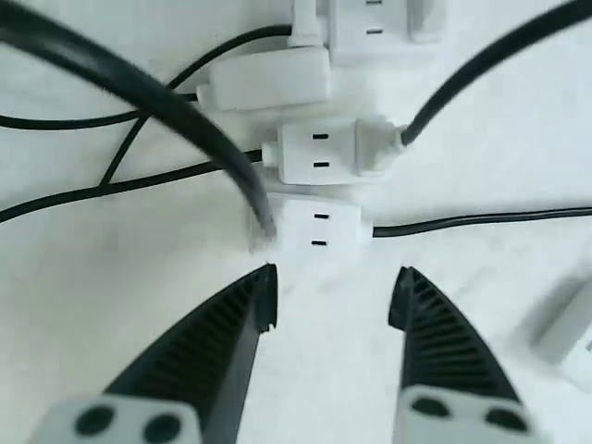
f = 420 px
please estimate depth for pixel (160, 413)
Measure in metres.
Somewhere near 0.073 metres.
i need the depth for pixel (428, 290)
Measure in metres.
Roughly 0.117 metres from the viewpoint.
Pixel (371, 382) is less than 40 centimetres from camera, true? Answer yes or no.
yes
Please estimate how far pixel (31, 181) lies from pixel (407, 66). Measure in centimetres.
18.2 centimetres
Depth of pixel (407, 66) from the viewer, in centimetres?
Its depth is about 19.1 centimetres.
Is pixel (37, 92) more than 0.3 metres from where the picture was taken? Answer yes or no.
no
